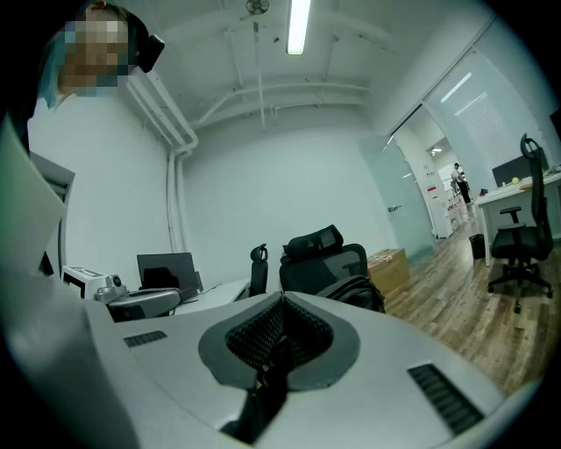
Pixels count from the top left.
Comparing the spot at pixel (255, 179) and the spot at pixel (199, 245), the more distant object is the spot at pixel (255, 179).
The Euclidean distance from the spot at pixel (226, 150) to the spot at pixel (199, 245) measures 5 feet.
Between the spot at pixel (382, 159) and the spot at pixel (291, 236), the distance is 8 feet.
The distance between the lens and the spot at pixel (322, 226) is 6 feet.
